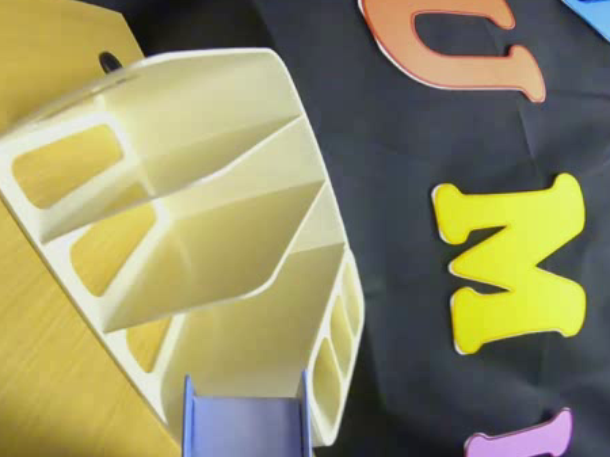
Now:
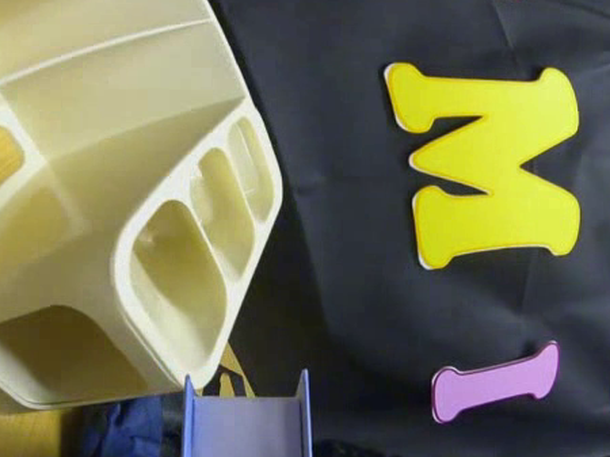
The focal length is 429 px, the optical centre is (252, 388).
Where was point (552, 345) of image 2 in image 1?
[566, 411]
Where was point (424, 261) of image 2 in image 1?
[460, 348]
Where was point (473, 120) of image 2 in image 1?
[499, 229]
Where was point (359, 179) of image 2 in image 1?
[411, 285]
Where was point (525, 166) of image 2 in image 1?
[540, 264]
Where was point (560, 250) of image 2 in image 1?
[569, 332]
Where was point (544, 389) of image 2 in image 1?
[560, 449]
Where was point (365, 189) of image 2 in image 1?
[415, 292]
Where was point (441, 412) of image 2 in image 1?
out of view
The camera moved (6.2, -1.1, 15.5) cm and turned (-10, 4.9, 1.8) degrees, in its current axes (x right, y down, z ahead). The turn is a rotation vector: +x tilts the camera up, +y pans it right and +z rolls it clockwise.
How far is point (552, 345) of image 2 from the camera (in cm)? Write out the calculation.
Same point in image 1: (566, 411)
Lens distortion: too large to triangulate
Estimated depth: about 62.3 cm
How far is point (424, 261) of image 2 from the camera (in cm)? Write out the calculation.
Same point in image 1: (460, 348)
Lens distortion: too large to triangulate
Estimated depth: about 56.4 cm
